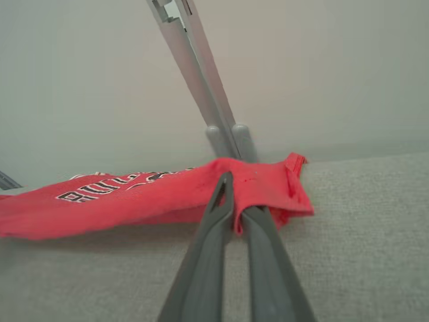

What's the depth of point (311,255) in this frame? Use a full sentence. From the viewpoint of this photo, point (311,255) is 15.7 centimeters away.
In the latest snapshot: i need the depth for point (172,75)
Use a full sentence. Point (172,75) has a depth from the camera of 42.0 centimeters.
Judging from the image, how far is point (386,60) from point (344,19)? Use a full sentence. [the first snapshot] The segment joining point (386,60) and point (344,19) has a length of 9.4 centimeters.
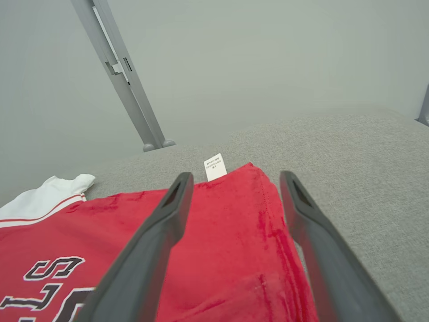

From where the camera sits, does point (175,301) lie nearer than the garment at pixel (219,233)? yes
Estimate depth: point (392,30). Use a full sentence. The camera's distance to point (392,30) comes out to 59.6 centimeters.
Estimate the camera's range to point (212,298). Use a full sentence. The estimated depth of point (212,298) from the camera is 16.3 centimeters.
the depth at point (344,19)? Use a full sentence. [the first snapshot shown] The depth of point (344,19) is 31.1 centimeters.
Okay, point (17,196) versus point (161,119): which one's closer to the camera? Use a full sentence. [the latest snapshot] Of point (17,196) and point (161,119), the lower depth value goes to point (17,196).
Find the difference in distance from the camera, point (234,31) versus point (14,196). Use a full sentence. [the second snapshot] The additional distance from the camera to point (234,31), beyond point (14,196), is 17.3 centimeters.
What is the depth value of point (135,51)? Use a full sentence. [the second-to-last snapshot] The depth of point (135,51) is 41.2 centimeters.
